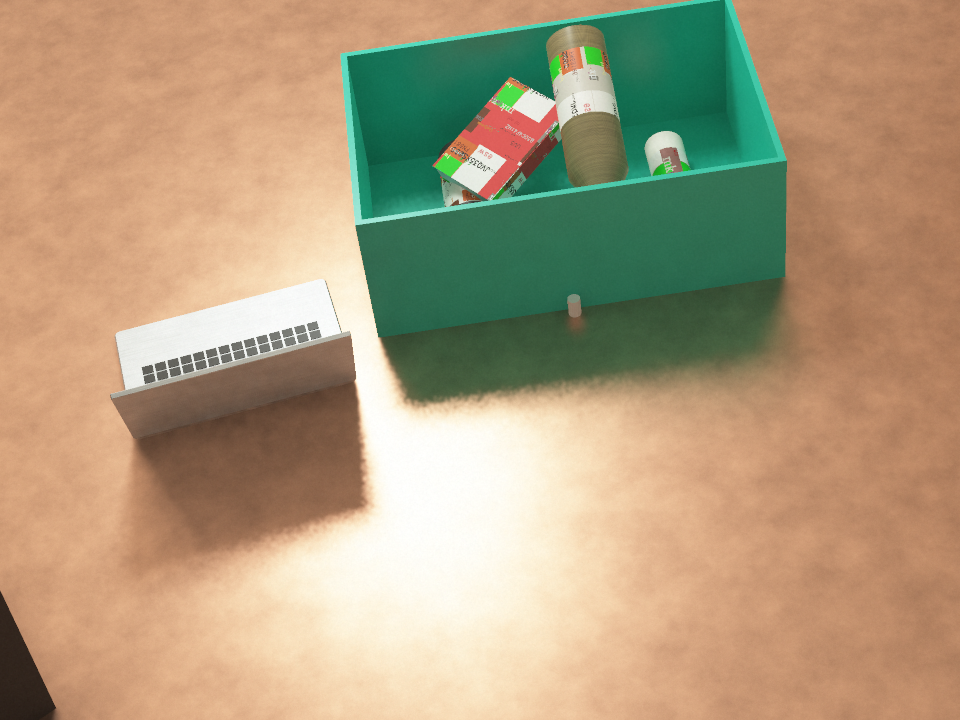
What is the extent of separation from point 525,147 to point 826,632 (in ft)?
2.93

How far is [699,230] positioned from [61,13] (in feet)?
4.54

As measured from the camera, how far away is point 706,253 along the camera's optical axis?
2.69 m

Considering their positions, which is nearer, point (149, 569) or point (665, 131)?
point (149, 569)

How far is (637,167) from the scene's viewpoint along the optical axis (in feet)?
9.66

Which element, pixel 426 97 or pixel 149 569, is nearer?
pixel 149 569

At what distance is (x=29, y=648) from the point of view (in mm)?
2418

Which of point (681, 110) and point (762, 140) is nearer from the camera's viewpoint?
point (762, 140)

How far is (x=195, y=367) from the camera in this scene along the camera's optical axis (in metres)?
2.73

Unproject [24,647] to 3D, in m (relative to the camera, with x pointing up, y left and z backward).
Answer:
(-0.344, 0.545, -2.252)

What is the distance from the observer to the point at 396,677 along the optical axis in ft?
7.63

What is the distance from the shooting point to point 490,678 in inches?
90.92

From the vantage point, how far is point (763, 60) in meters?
3.10

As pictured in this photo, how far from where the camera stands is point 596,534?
2.45m

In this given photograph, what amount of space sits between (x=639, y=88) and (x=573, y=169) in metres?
0.34

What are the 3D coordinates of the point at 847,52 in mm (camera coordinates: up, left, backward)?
(505, -604, -3093)

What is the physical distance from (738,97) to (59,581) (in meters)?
1.24
